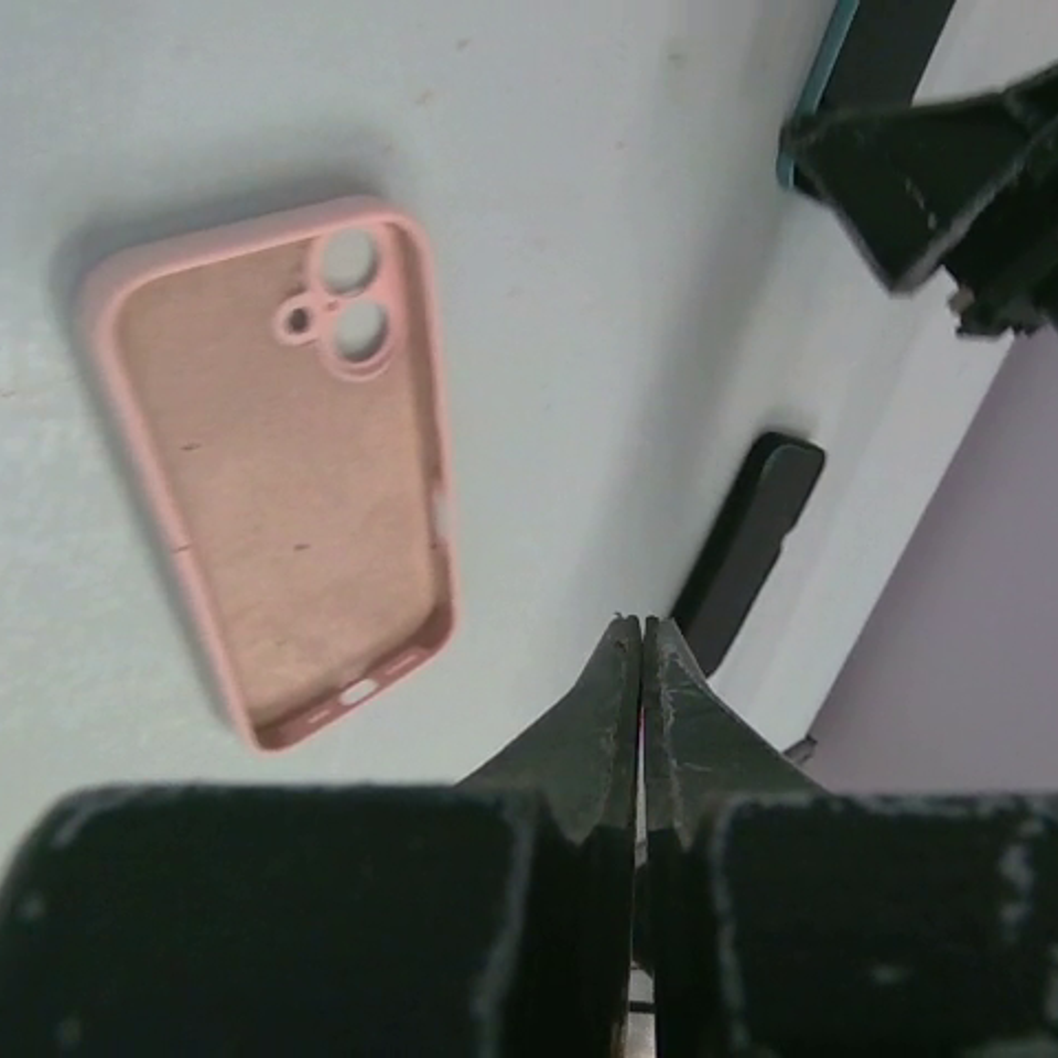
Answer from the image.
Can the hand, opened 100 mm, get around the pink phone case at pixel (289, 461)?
Yes
